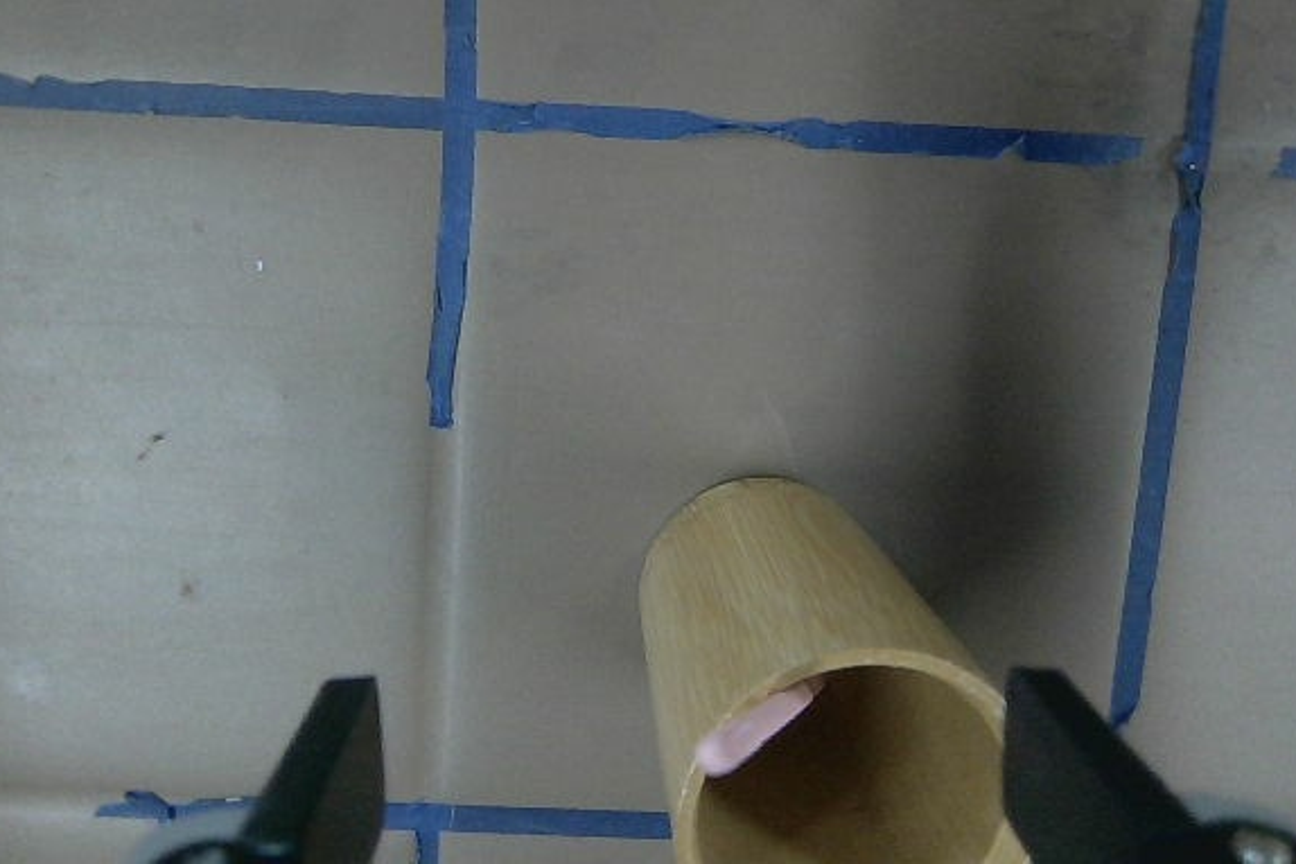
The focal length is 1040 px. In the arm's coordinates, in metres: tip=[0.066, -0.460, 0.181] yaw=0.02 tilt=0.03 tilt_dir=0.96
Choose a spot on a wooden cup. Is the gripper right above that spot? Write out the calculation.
Wooden cup: pixel (768, 594)
Where the gripper would land: (638, 462)
Gap right in the image ≈ 0.030 m
Gap up in the image ≈ -0.018 m
Image right, in the arm's axes = (cos(yaw), sin(yaw)) = (cos(0.02), sin(0.02)) = (1.000, 0.020)
Image up, in the arm's axes = (-sin(yaw), cos(yaw)) = (-0.020, 1.000)
Move = gap right · image right + gap up · image up = 0.030 · (1.000, 0.020) + (-0.018) · (-0.020, 1.000) = (0.030, -0.017) m
New position = tip + move = (0.066, -0.460) + (0.030, -0.017) = (0.096, -0.477) m
Length of the move = √(0.030² + (-0.017)²) = 0.034 m
Lined up (within 0.02 m)? 0.034 ≥ 0.02, so no
